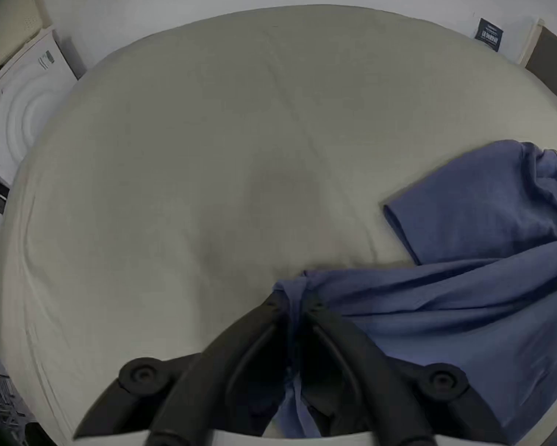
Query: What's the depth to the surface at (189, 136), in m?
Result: 0.168
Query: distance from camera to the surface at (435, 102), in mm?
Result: 160
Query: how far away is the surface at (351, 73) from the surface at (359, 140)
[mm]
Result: 115
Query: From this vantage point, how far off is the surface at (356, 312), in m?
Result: 0.138
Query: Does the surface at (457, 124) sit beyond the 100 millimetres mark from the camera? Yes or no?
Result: Yes.
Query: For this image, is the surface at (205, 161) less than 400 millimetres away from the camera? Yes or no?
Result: Yes.
